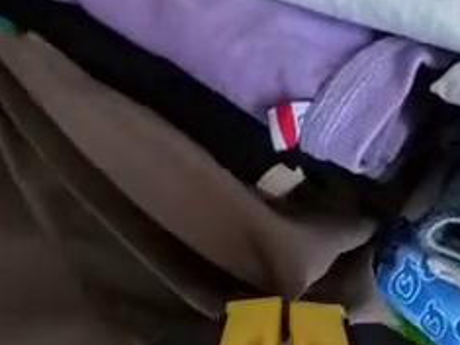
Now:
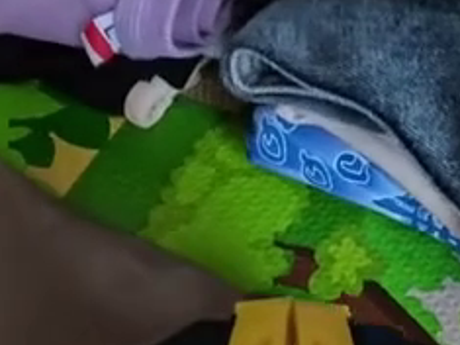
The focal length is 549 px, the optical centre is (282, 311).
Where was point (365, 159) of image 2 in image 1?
out of view
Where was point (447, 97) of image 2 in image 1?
out of view
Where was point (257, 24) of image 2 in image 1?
out of view
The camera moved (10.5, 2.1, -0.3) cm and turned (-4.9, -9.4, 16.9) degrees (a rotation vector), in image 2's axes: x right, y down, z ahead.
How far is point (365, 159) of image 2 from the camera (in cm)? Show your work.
Match in image 1: out of view, so can't triangulate
Estimated depth ≈ 26.0 cm
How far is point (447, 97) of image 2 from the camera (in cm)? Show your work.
Match in image 1: out of view, so can't triangulate
Estimated depth ≈ 17.6 cm
